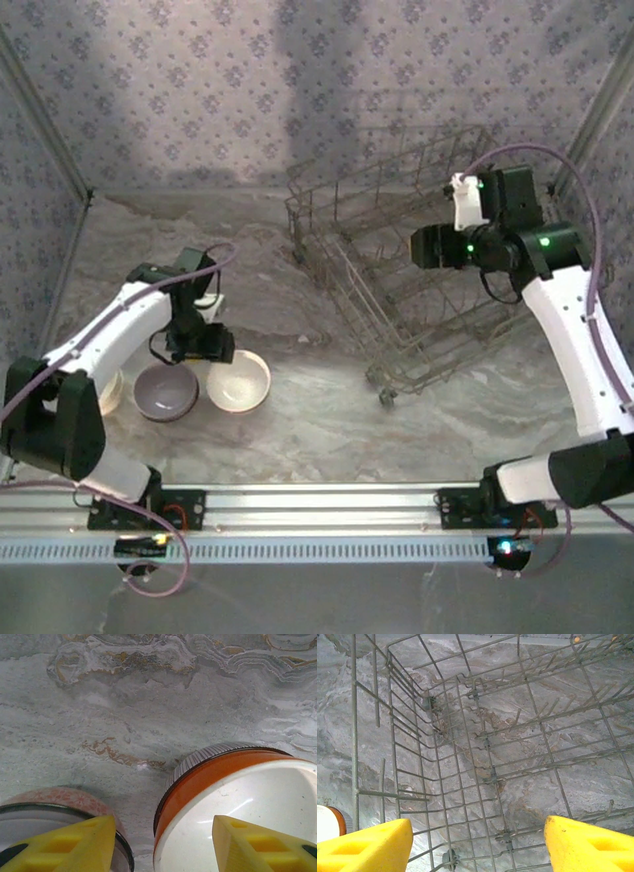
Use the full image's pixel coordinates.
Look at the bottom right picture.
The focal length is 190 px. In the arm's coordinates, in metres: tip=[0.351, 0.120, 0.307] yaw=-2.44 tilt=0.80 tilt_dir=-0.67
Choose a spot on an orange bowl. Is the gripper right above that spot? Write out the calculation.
Orange bowl: pixel (329, 822)
Spot straight below the gripper: (509, 822)
Offset right in the picture ≈ -0.335 m
Offset up in the picture ≈ 0.006 m
Picture right, in the arm's axes = (cos(yaw), sin(yaw)) = (cos(-2.44), sin(-2.44)) = (-0.764, -0.645)
Picture up, in the arm's axes = (-sin(yaw), cos(yaw)) = (0.645, -0.764)
Move = offset right × picture right + offset up × picture up = -0.335 × (-0.764, -0.645) + 0.006 × (0.645, -0.764) = (0.260, 0.211) m
Goal = tip + move = (0.351, 0.120) + (0.260, 0.211) = (0.611, 0.331) m
Distance to move = √(0.260² + 0.211²) = 0.335 m
Lined up (within 0.02 m)? 0.335 ≥ 0.02, so no
